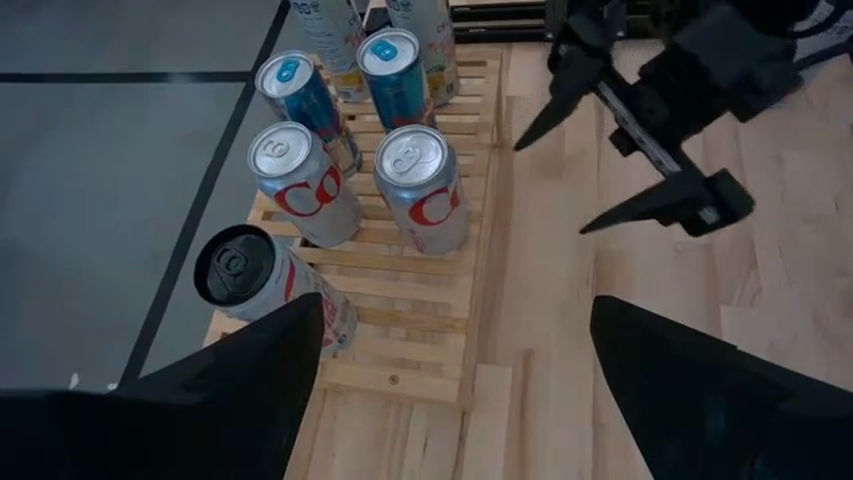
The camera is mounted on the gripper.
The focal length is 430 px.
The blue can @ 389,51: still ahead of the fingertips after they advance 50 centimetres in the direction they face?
no

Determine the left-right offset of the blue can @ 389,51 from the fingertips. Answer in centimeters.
4.3 to the left

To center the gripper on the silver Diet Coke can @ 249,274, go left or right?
left

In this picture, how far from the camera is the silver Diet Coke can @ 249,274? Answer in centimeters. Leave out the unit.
25.9

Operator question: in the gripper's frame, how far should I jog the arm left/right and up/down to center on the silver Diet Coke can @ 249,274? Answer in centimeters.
11.9 to the left / 5.0 down

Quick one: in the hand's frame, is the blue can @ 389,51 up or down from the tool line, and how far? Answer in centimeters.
8.3 up

